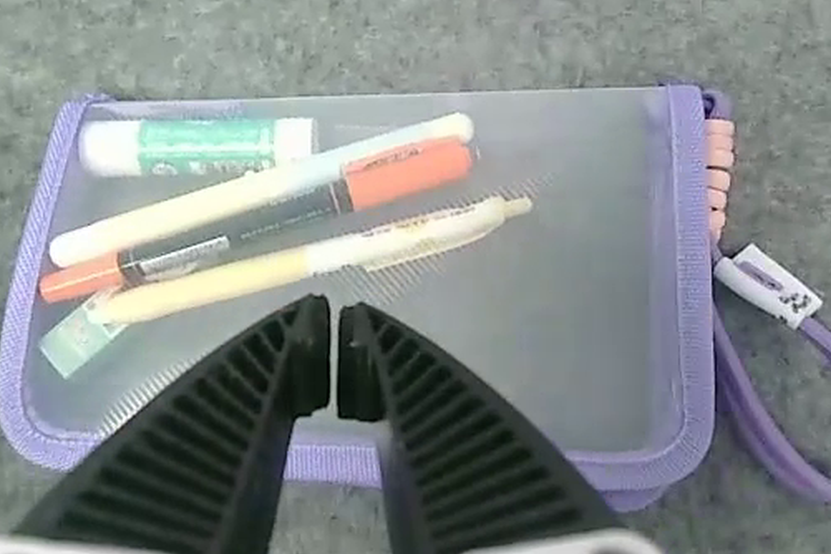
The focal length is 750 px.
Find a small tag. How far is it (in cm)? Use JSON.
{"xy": [770, 284], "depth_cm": 23.8}
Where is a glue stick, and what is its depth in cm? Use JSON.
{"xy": [198, 146], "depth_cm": 25.3}
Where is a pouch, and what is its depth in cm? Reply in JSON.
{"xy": [578, 299], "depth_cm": 24.5}
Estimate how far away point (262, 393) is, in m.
0.11
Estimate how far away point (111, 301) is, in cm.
23.1
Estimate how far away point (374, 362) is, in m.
0.12
